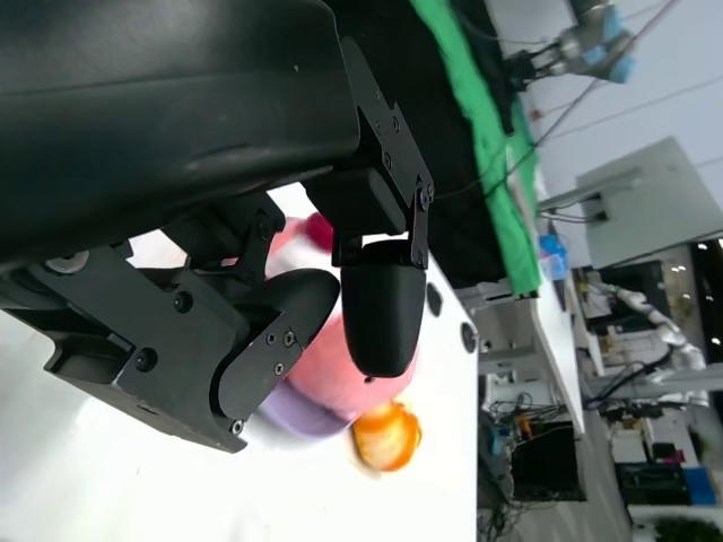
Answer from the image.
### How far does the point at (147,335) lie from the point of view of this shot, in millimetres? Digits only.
79

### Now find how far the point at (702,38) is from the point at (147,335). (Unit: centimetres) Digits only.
185.6

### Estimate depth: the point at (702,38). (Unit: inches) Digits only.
54.7

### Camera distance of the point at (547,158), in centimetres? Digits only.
169.8

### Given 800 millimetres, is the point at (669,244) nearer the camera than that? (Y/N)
N.

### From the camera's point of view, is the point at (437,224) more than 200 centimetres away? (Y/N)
N.

